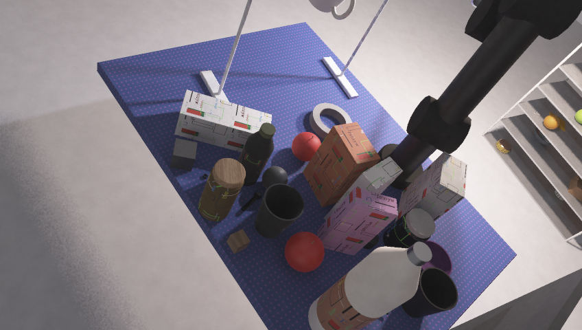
If you measured straight from the bottle at (257,152) to the cube at (238,241) with a ruler, what would you get (mm)? Just the number.
175
What's the camera depth reading for the cube at (238,241) (mm)? Just the number.
832
How far into the scene is the bottle at (257,152), counting from the camera (mm)? Just the number.
860
Which lies at the greater depth: point (440,99) or point (580,129)?
point (580,129)
Depth of the bolt at (252,201) from the viewer (mm)? Just the number.
917
